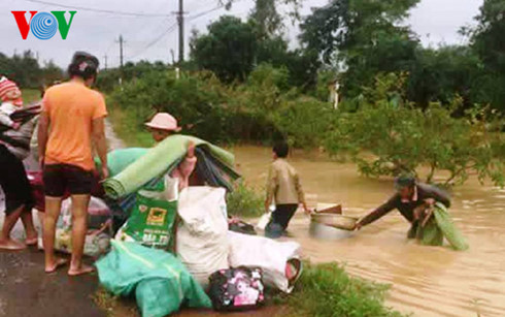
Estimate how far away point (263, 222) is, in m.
6.725
